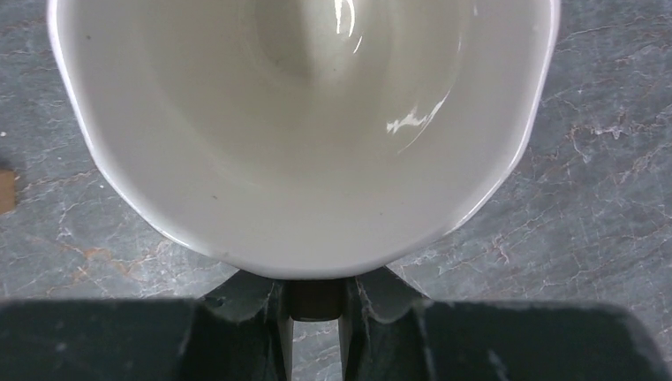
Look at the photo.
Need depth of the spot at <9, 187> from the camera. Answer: From the viewpoint of this photo, the spot at <9, 187> is 22.0 cm away.
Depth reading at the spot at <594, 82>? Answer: The z-distance from the camera to the spot at <594, 82> is 25.4 cm.
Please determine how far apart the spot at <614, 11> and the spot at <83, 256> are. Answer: The distance of the spot at <614, 11> from the spot at <83, 256> is about 37.4 cm.
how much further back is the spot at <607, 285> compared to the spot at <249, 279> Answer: The difference in camera distance, the spot at <607, 285> minus the spot at <249, 279>, is 19.9 cm.
